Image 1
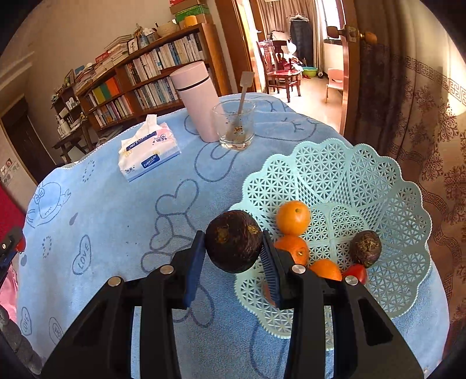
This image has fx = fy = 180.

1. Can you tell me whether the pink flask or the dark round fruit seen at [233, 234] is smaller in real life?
the dark round fruit
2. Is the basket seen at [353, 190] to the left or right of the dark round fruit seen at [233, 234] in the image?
right
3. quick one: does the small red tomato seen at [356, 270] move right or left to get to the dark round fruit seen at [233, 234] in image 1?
left
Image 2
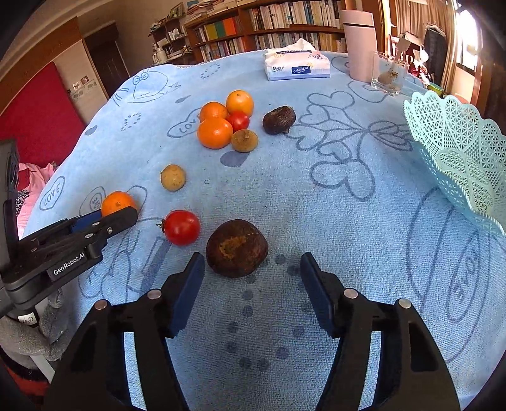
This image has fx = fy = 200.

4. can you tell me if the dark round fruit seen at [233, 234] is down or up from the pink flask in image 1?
down
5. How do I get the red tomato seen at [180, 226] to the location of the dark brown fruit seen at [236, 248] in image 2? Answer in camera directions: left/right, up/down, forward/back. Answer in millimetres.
right: 43 millimetres; down: 12 millimetres; back: 19 millimetres
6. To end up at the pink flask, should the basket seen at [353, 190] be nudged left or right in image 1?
left
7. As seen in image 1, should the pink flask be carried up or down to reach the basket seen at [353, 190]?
down
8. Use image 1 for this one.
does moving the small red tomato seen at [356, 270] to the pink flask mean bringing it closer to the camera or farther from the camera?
farther
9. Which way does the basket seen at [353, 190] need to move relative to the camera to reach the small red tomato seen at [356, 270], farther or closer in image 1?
closer
